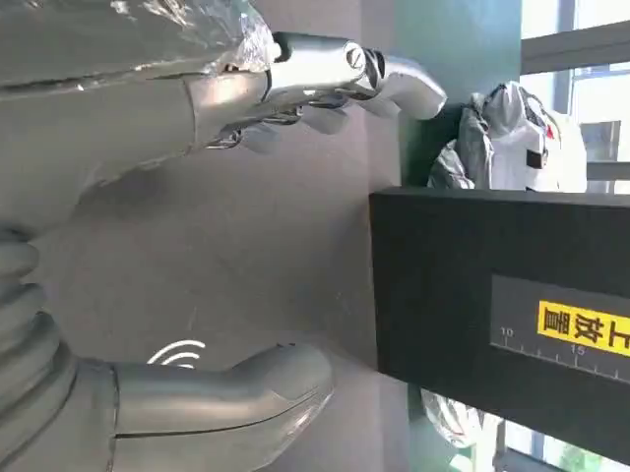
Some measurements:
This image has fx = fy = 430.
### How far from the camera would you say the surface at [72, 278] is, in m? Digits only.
0.173

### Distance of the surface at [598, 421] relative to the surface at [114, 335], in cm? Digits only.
26.7

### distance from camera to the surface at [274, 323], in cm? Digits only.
26.4

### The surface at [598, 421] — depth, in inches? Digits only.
9.6

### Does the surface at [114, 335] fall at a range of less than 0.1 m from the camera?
No.

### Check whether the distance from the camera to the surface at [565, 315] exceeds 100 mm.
Yes.

